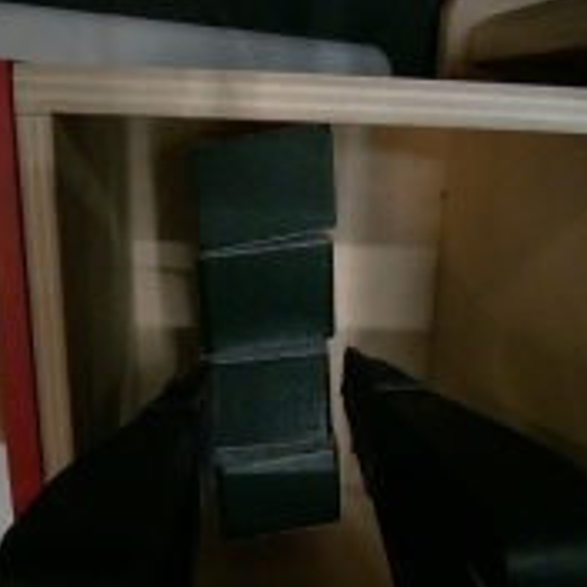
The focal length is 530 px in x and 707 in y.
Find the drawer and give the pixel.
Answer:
[541,261]

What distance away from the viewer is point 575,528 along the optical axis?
0.244 ft

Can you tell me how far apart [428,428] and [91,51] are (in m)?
0.129

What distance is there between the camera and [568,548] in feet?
0.241

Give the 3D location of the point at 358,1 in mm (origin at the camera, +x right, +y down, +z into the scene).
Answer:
(21, -71, 173)

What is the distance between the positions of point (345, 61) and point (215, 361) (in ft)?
0.300

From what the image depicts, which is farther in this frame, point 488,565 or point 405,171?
point 405,171

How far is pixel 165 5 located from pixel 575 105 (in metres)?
0.117

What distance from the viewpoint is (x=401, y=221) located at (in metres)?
0.181

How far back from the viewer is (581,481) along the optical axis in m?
0.081

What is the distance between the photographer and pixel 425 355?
191mm

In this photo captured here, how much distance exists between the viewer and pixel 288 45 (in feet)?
0.558

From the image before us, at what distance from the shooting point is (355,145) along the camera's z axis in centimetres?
17.3

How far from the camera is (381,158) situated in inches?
6.90

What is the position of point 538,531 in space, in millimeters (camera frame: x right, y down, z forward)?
(34, 25, 74)

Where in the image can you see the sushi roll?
(265, 311)

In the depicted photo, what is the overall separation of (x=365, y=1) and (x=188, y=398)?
0.116 m
